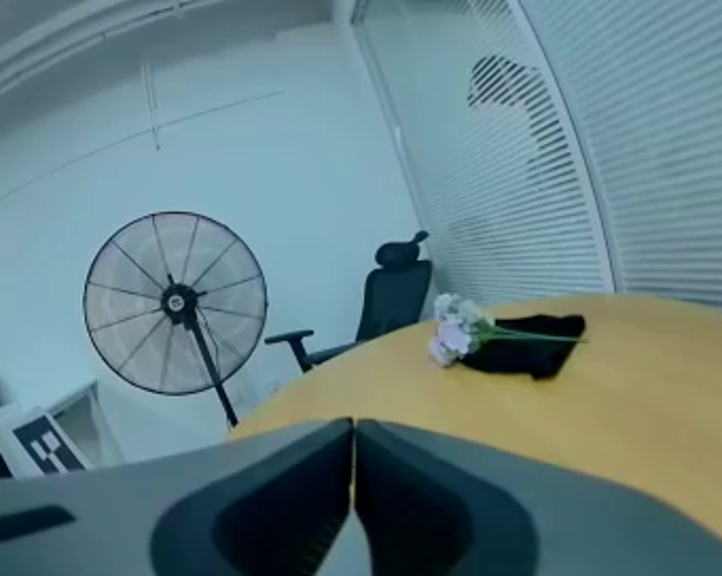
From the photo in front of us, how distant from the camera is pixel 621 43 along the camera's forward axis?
44.1 cm

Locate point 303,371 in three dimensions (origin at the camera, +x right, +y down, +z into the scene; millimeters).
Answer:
(-289, 428, 1588)

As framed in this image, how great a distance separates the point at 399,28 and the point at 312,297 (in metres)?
1.52

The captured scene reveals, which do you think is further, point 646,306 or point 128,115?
point 128,115

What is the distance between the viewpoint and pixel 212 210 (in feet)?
5.78

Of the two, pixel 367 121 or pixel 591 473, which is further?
pixel 367 121

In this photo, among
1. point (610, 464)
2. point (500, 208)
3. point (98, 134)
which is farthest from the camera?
point (98, 134)

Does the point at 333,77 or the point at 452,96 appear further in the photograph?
the point at 333,77

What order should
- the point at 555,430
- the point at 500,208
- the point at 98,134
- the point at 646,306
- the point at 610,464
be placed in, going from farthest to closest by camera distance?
1. the point at 98,134
2. the point at 500,208
3. the point at 646,306
4. the point at 555,430
5. the point at 610,464

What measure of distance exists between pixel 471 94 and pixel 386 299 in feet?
3.22

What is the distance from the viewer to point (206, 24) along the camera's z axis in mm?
1659

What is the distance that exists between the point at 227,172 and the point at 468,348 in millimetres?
1741

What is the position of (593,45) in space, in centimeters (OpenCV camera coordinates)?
(53.6, -54.0, 50.3)

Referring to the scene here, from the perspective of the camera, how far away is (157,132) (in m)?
1.67

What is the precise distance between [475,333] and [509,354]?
0.08 m

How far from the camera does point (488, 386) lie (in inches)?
21.00

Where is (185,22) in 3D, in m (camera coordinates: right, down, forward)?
(-1.262, -1.855, 1.632)

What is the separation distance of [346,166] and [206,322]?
1196 millimetres

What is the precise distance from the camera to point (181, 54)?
1651mm

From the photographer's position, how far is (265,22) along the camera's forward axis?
172.3 centimetres

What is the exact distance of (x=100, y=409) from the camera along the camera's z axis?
1707 millimetres

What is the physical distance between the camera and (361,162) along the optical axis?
1854 mm

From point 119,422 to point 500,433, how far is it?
7.625 ft
